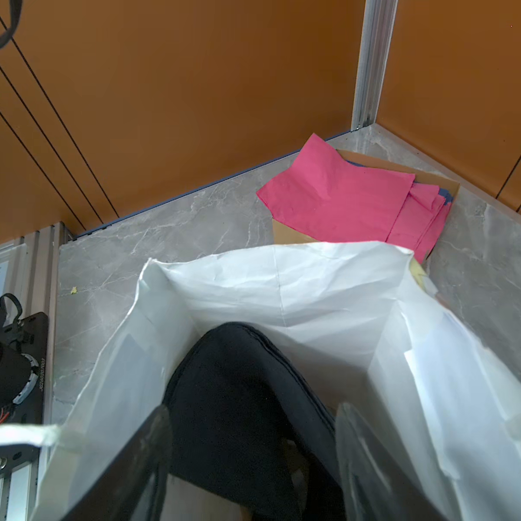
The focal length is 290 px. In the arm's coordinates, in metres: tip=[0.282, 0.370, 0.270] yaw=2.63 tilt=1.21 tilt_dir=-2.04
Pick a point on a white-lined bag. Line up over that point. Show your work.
White-lined bag: at (297, 288)
Where the gripper would land: (286, 503)
Error right in the picture ≈ 0.018 m
Error up in the picture ≈ 0.056 m
Picture right, in the arm's axes = (cos(yaw), sin(yaw)) = (cos(2.63), sin(2.63)) = (-0.872, 0.490)
Picture up, in the arm's axes = (-sin(yaw), cos(yaw)) = (-0.490, -0.872)
Move = error right * picture right + error up * picture up = 0.018 * (-0.872, 0.490) + 0.056 * (-0.490, -0.872) = (-0.043, -0.040) m
Goal = tip + move = (0.282, 0.370) + (-0.043, -0.040) = (0.239, 0.330) m
Length of the move = sqrt((-0.043)^2 + (-0.040)^2) = 0.059 m
Already lined up (within 0.02 m)? 0.059 >= 0.02, so no
